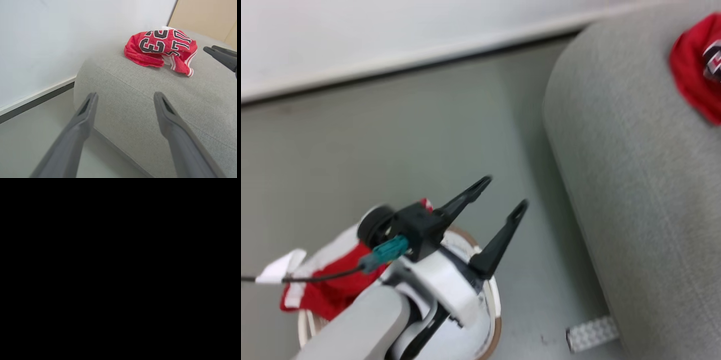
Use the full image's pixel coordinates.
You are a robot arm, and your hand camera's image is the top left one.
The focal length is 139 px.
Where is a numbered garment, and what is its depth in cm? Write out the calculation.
Location: (162, 47)
Edges: (128, 40), (194, 55)
Size in pixels = √((194 - 128)² + (55 - 40)²) = 68 px
Real size ≈ 21.2 cm
Depth = focal length × real size / size in pixels = 139 × 21.2 / 68 = 43.3 cm
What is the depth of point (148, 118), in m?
0.360
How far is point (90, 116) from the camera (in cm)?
8.7
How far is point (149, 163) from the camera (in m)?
0.403
